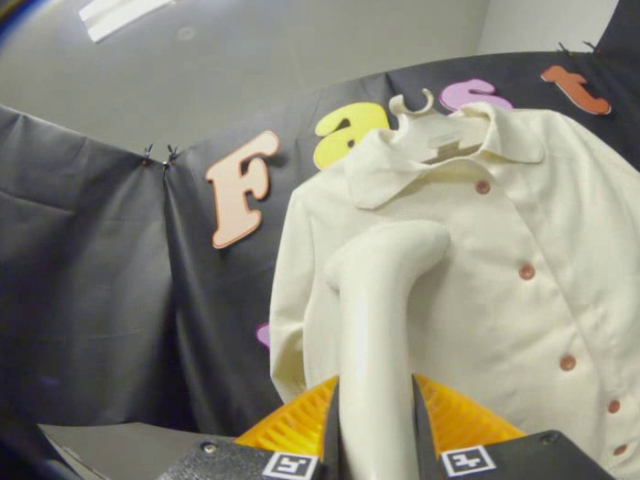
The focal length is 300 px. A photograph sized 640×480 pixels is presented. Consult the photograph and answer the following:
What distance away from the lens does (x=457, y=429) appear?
0.076 metres

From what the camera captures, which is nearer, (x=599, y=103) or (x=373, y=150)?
(x=373, y=150)

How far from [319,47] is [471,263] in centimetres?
198.1

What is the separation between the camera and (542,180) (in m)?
0.242

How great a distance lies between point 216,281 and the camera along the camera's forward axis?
75.2 cm

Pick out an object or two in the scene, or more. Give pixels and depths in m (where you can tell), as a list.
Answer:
- cream garment steamer (378,320)
- pale hanger (428,133)
- pale tabletop (126,454)
- cream button-up shirt (547,292): 0.191 m

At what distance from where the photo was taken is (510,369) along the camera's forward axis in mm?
179

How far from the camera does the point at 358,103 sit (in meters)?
0.798

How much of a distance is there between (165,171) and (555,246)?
3.830 ft

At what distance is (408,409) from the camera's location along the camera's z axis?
9.7 centimetres

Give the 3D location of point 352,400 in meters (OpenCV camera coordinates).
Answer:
(0.010, 0.072, 0.102)

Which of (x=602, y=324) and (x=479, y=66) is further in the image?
(x=479, y=66)

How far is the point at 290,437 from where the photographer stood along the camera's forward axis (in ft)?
0.274

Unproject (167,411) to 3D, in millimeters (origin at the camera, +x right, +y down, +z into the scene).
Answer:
(-396, 450, 532)

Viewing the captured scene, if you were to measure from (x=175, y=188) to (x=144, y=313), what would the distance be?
513 millimetres

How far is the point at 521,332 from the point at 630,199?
8.68 inches

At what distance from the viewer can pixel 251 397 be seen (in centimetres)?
62.0

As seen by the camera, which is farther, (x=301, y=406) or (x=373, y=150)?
(x=373, y=150)
